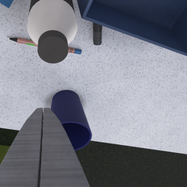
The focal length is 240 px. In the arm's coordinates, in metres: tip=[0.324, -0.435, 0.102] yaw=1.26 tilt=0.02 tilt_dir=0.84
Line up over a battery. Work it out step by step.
Battery: pixel (97, 34)
Going straight down, the gripper lands at: (44, 56)
Offset right in the picture ≈ 0.081 m
Offset up in the picture ≈ -0.052 m, ignoring height (the point only appears above the landing spot because of the viewpoint)
Picture right, in the arm's axes = (cos(yaw), sin(yaw)) = (cos(1.26), sin(1.26)) = (0.306, 0.952)
Picture up, in the arm's axes = (-sin(yaw), cos(yaw)) = (-0.952, 0.306)
Move = offset right × picture right + offset up × picture up = 0.081 × (0.306, 0.952) + (-0.052) × (-0.952, 0.306) = (0.074, 0.061) m
New position = tip + move = (0.324, -0.435) + (0.074, 0.061) = (0.398, -0.374) m
Distance to move = √(0.074² + 0.061²) = 0.096 m
Lined up already (within 0.02 m)? 0.096 ≥ 0.02, so no
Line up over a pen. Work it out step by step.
Pen: pixel (31, 43)
Going straight down, the gripper lands at: (44, 56)
Offset right in the picture ≈ -0.026 m
Offset up in the picture ≈ -0.069 m, ignoring height (the point only appears above the landing spot because of the viewpoint)
Picture right, in the arm's axes = (cos(yaw), sin(yaw)) = (cos(1.26), sin(1.26)) = (0.306, 0.952)
Picture up, in the arm's axes = (-sin(yaw), cos(yaw)) = (-0.952, 0.306)
Move = offset right × picture right + offset up × picture up = -0.026 × (0.306, 0.952) + (-0.069) × (-0.952, 0.306) = (0.058, -0.046) m
New position = tip + move = (0.324, -0.435) + (0.058, -0.046) = (0.382, -0.481) m
Distance to move = √(0.058² + (-0.046)²) = 0.074 m
Lined up already (within 0.02 m)? 0.074 ≥ 0.02, so no
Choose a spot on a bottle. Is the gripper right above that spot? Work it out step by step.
Bottle: pixel (52, 28)
Going straight down, the gripper lands at: (44, 56)
Offset right in the picture ≈ 0.009 m
Offset up in the picture ≈ 0.021 m
Picture right, in the arm's axes = (cos(yaw), sin(yaw)) = (cos(1.26), sin(1.26)) = (0.306, 0.952)
Picture up, in the arm's axes = (-sin(yaw), cos(yaw)) = (-0.952, 0.306)
Move = offset right × picture right + offset up × picture up = 0.009 × (0.306, 0.952) + 0.021 × (-0.952, 0.306) = (-0.017, 0.015) m
New position = tip + move = (0.324, -0.435) + (-0.017, 0.015) = (0.307, -0.420) m
Distance to move = √((-0.017)² + 0.015²) = 0.023 m
Lined up (within 0.02 m)? 0.023 ≥ 0.02, so no
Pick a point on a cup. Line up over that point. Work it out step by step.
Cup: pixel (72, 113)
Going straight down, the gripper lands at: (44, 56)
Offset right in the picture ≈ 0.039 m
Offset up in the picture ≈ -0.170 m
Picture right, in the arm's axes = (cos(yaw), sin(yaw)) = (cos(1.26), sin(1.26)) = (0.306, 0.952)
Picture up, in the arm's axes = (-sin(yaw), cos(yaw)) = (-0.952, 0.306)
Move = offset right × picture right + offset up × picture up = 0.039 × (0.306, 0.952) + (-0.170) × (-0.952, 0.306) = (0.174, -0.015) m
New position = tip + move = (0.324, -0.435) + (0.174, -0.015) = (0.498, -0.450) m
Distance to move = √(0.174² + (-0.015)²) = 0.175 m
Lined up already (within 0.02 m)? 0.175 ≥ 0.02, so no
